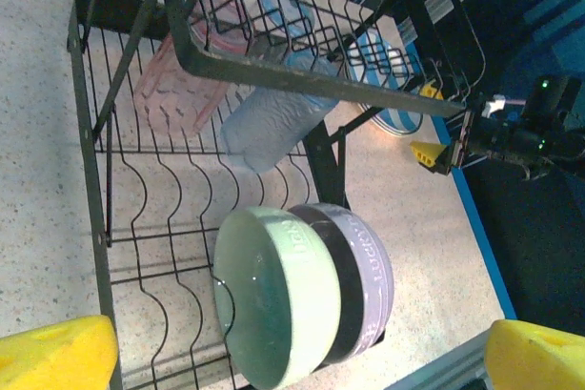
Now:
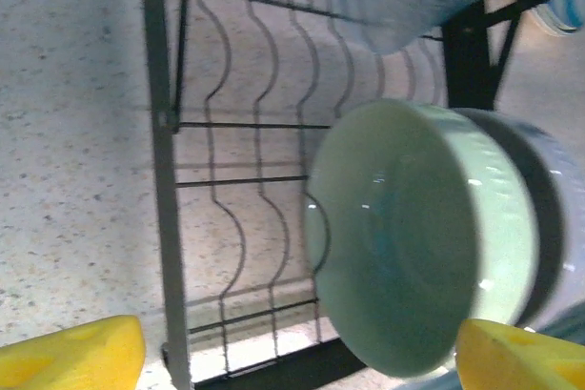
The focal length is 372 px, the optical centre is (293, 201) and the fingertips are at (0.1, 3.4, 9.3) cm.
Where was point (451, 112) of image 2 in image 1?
[276, 209]
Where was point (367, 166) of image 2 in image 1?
[248, 251]
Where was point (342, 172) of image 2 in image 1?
[233, 257]
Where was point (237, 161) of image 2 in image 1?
[160, 261]
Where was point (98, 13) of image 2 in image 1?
[54, 177]
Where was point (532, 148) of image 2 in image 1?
[337, 226]
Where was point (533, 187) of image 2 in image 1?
[340, 254]
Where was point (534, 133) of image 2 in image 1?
[340, 214]
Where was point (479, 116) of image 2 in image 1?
[304, 209]
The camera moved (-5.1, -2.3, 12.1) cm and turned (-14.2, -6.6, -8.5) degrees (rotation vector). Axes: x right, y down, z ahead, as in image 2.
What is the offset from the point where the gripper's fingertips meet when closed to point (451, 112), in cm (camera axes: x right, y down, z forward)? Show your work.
Match in image 1: (276, 209)
Lens distortion: small
With the camera's turn undone = (276, 209) rotated by (14.2, 6.6, 8.5) degrees = (325, 116)
Shift in x = 325 - 451 = -126 px
Pixels from centre = 325 - 293 = 32 px
Depth = (focal length · move right - pixels from centre · move ahead) / shift = (372 · (-5.1) - 32 · 12.1) / (-126) = (-1897.2 - 387.2) / (-126) = -2284.4 / (-126) = 18.1 cm
Right of the camera = (x - centre x) · depth / focal length = (451 - 293) · 18.1 / 372 = 7.7 cm
Down from the camera = (y - centre y) · depth / focal length = (112 - 201) · 18.1 / 372 = -4.3 cm
Offset = (right, down, depth) - fingertips = (7.7, -4.3, 18.1) - (0.1, 3.4, 9.3) = (7.6, -7.7, 8.8) cm
Would the fingertips close on that exact spot? no
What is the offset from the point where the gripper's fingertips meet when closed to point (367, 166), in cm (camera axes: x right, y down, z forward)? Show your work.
Match in image 1: (248, 251)
Lens distortion: small
With the camera's turn undone = (248, 251) rotated by (14.2, 6.6, 8.5) degrees = (291, 155)
Shift in x = 291 - 367 = -76 px
Pixels from centre = 291 - 293 = -2 px
Depth = (focal length · move right - pixels from centre · move ahead) / shift = (372 · (-5.1) - (-2) · 12.1) / (-76) = (-1897.2 - (-24.2)) / (-76) = -1873 / (-76) = 24.6 cm
Right of the camera = (x - centre x) · depth / focal length = (367 - 293) · 24.6 / 372 = 4.9 cm
Down from the camera = (y - centre y) · depth / focal length = (166 - 201) · 24.6 / 372 = -2.3 cm
Offset = (right, down, depth) - fingertips = (4.9, -2.3, 24.6) - (0.1, 3.4, 9.3) = (4.8, -5.7, 15.3) cm
Would the fingertips close on that exact spot? no
